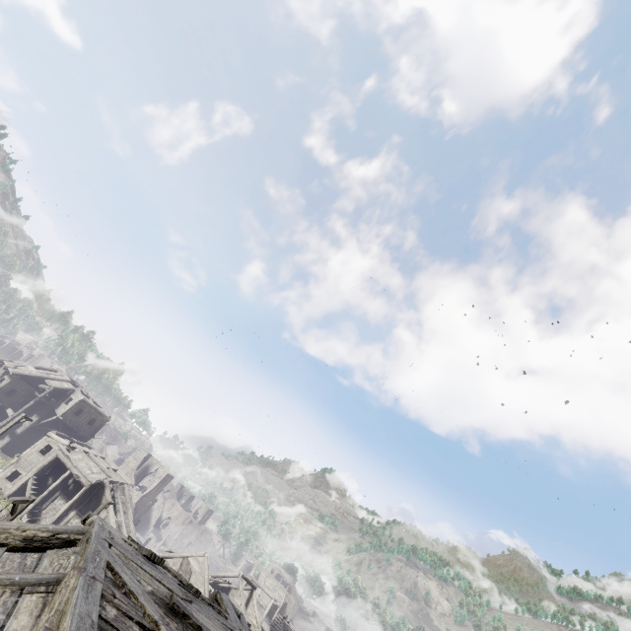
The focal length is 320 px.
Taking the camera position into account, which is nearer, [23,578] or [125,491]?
[23,578]

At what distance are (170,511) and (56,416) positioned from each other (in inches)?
2196

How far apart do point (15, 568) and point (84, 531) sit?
1.98 meters

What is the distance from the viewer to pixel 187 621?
6.37 m

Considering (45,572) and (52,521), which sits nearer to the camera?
(45,572)

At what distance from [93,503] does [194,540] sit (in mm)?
59111

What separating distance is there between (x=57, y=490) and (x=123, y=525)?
715 centimetres

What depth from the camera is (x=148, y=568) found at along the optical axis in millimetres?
7039

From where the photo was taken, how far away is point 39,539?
6.62 m

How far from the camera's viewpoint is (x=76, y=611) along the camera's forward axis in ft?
13.7

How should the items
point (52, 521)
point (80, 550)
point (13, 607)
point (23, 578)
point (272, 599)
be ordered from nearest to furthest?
point (13, 607)
point (23, 578)
point (80, 550)
point (52, 521)
point (272, 599)

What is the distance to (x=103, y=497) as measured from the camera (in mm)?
30641

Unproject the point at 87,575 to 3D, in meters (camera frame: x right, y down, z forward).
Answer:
(-3.68, 4.19, 5.09)

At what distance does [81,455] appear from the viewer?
31.4 meters

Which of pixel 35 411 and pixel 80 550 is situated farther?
pixel 35 411

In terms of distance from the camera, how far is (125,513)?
34844 millimetres

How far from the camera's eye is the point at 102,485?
3111 cm

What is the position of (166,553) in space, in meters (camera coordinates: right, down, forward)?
(-15.65, 24.95, 33.06)

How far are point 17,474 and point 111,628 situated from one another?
125 feet

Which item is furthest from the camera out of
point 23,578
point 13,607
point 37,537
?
point 37,537

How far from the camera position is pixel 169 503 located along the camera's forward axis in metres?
79.4

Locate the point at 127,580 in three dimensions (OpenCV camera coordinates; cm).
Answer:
(-348, 491, 585)

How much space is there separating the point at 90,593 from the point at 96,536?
7.09 ft
